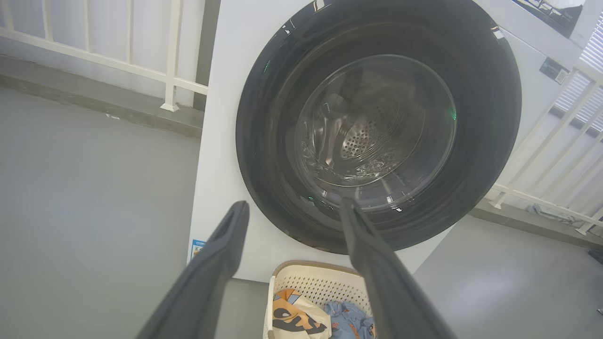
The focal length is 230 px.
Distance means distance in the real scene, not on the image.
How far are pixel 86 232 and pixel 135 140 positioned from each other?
0.582 metres

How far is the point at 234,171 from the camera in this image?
0.435m

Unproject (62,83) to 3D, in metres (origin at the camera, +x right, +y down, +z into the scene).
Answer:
(-1.218, -0.504, 1.103)

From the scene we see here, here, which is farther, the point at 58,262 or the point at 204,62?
the point at 204,62

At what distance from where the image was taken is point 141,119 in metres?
1.151

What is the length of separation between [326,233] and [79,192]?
774mm

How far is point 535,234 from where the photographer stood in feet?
5.439

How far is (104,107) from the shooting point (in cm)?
111.0

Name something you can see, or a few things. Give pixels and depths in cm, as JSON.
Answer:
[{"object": "white railing", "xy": [142, 71], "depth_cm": 113.7}]

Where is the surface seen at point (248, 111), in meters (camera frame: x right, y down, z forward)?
(-0.083, -0.109, 0.356)

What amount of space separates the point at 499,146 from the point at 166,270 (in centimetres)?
76.5

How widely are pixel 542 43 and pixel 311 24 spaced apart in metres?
0.397

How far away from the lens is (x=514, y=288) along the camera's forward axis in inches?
39.90

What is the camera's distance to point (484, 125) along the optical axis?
383 mm

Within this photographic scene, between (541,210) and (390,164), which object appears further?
(541,210)

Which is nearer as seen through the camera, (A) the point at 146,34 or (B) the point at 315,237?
(B) the point at 315,237

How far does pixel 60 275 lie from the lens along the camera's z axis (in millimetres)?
480

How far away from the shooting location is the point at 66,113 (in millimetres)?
1027
